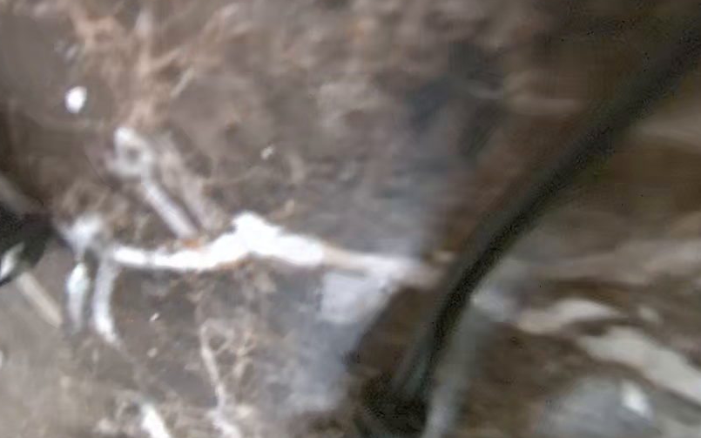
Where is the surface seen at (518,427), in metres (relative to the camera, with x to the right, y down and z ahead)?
(0.025, 0.028, 0.088)

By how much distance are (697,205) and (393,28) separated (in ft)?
0.12

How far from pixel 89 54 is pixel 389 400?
0.229 ft

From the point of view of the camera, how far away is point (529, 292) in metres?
0.08

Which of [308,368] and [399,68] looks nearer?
[399,68]

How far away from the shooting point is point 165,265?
0.11 m

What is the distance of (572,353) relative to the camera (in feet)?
0.25

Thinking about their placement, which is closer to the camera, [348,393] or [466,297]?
[466,297]

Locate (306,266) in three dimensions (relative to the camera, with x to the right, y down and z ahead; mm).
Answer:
(-7, 7, 92)

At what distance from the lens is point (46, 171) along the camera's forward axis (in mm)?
114

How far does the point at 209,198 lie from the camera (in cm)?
9.6

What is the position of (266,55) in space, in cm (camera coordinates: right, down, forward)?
(-1.1, -2.1, 7.7)

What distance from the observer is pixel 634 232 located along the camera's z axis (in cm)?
6.5

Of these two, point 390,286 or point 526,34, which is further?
point 390,286

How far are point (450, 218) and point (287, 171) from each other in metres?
0.03

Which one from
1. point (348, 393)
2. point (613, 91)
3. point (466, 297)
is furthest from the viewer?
point (348, 393)

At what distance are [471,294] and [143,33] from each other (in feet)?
0.19

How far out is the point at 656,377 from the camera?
2.88 inches

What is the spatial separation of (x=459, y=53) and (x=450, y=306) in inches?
1.32

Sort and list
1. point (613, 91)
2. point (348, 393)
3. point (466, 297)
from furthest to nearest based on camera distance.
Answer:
point (348, 393) → point (466, 297) → point (613, 91)

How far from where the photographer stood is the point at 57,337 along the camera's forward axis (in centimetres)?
14.3

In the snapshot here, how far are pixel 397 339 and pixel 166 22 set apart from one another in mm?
55

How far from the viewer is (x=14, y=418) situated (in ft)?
0.59
